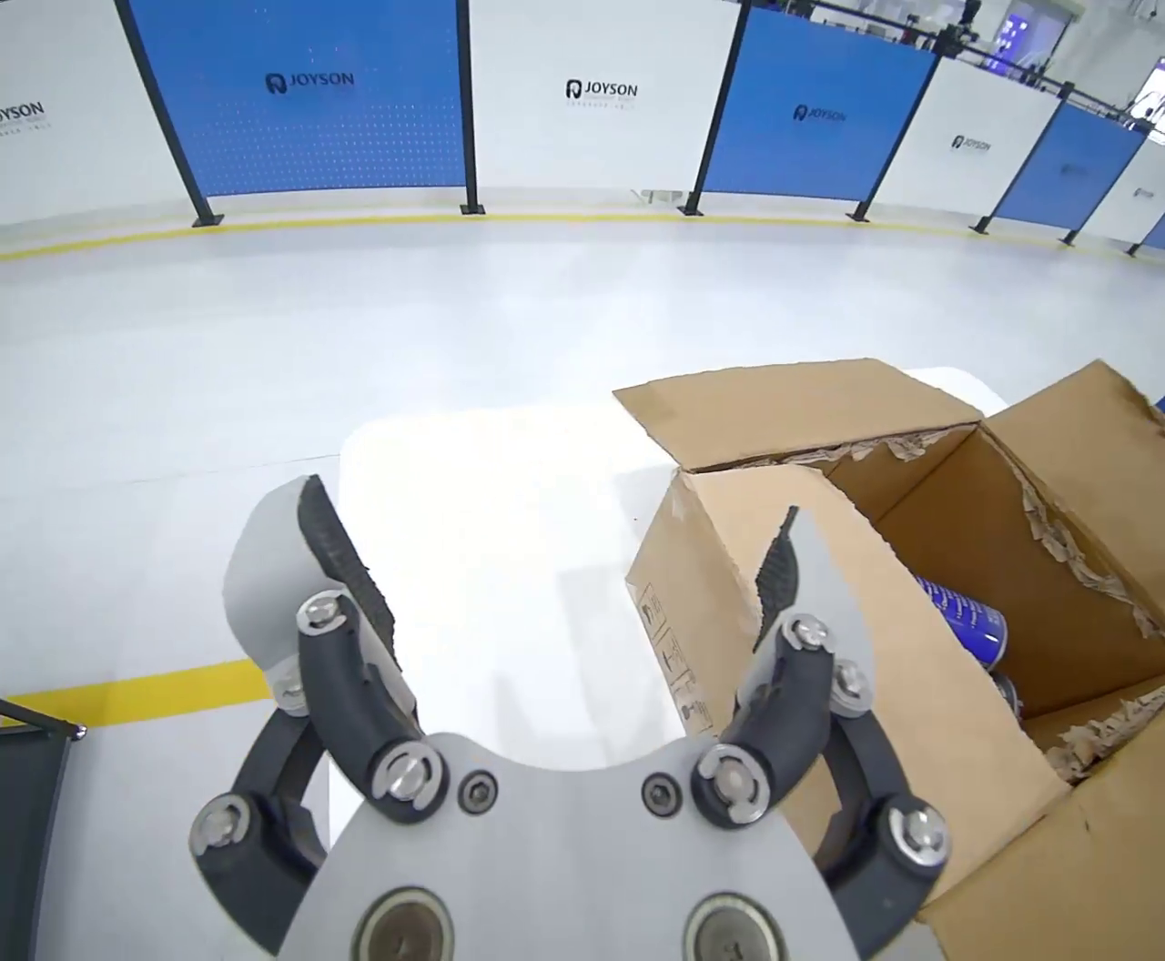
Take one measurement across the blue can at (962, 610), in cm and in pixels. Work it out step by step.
Actual span ≈ 7.2 cm
Edges: (936, 584), (1004, 652)
Span in the image = √((1004 - 936)² + (652 - 584)²) = 96 px
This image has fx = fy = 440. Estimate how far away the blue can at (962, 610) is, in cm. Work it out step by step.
Depth = focal length · actual span / span in the image = 440 · 7.2 / 96 = 33.0 cm
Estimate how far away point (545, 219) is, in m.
2.517
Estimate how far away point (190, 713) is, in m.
0.856
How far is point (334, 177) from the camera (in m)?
2.207
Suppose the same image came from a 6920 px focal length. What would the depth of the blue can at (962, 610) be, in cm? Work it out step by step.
Depth = focal length · actual span / span in the image = 6920 · 7.2 / 96 = 519.0 cm
